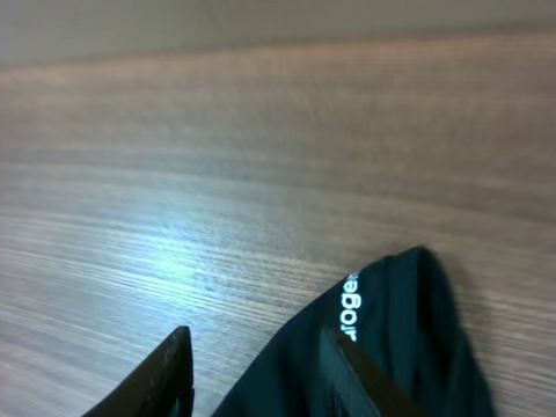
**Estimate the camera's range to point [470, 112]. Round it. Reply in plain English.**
About 20cm.

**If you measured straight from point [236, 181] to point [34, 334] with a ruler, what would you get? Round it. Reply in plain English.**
My estimate is 18cm.

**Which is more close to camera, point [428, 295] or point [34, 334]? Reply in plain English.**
Going with point [428, 295].

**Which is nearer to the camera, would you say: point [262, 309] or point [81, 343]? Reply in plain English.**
Going with point [262, 309].

